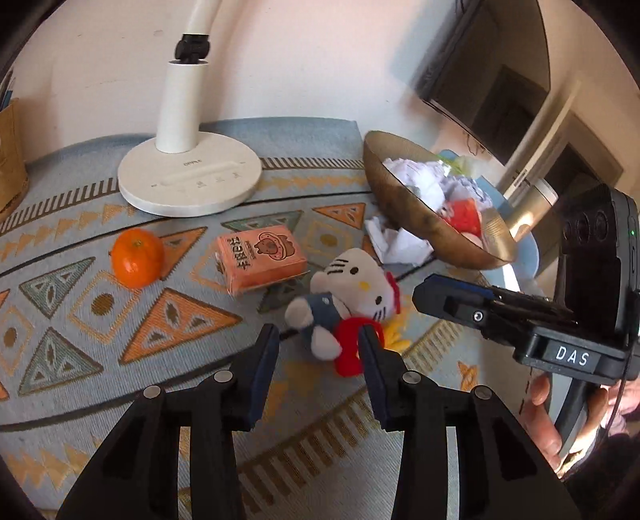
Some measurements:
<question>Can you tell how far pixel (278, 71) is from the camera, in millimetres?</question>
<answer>263 millimetres</answer>
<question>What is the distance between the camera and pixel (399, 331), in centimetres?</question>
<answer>19.4 centimetres</answer>
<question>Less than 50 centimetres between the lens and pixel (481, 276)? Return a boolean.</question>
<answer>true</answer>
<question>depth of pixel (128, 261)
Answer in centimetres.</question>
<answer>11.4 centimetres</answer>
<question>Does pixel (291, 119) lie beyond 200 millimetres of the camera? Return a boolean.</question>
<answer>true</answer>
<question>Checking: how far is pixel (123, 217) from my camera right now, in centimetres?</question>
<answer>15.9 centimetres</answer>
